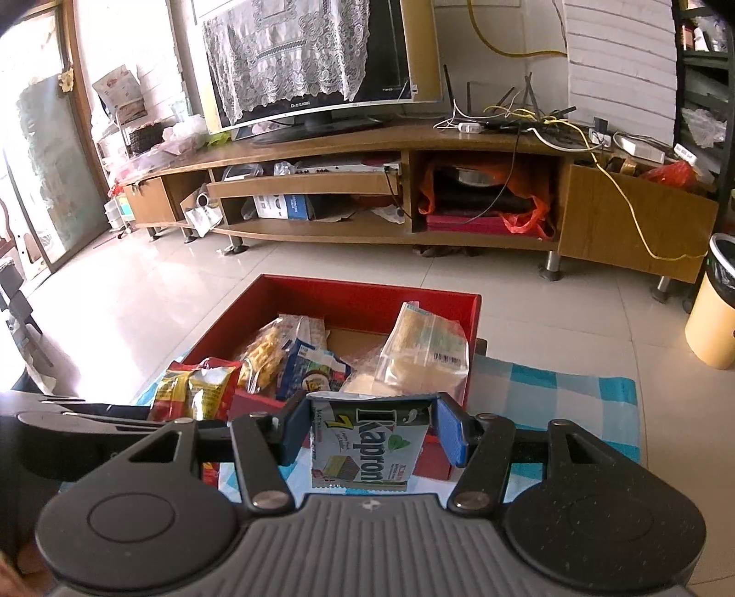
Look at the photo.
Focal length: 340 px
Question: Is the small white-and-green wafer packet at <367, 445> farther from the camera than point <596, 340>, or is it the other way around?
Answer: point <596, 340>

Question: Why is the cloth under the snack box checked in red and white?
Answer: The cloth is actually checked in blue and white, not red and white.

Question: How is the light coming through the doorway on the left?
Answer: Very bright and washed out

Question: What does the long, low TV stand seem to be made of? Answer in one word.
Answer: Wood

Question: When you look at this photo, can you tell me which of the two, point <374, 170> or point <372, 273>, is positioned farther away from the camera that took it?
Answer: point <372, 273>

